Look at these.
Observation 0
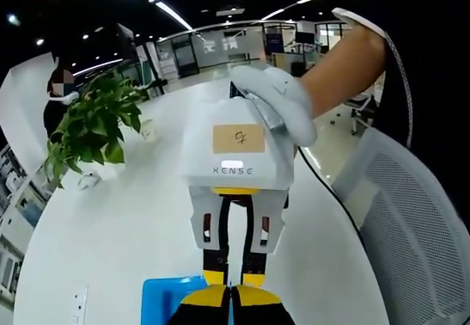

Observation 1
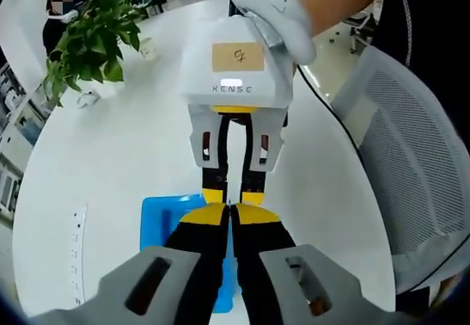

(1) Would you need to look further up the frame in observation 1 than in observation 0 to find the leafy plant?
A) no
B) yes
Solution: B
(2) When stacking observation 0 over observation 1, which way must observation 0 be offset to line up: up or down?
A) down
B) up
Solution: B
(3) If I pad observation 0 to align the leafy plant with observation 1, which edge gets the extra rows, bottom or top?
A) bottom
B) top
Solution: A
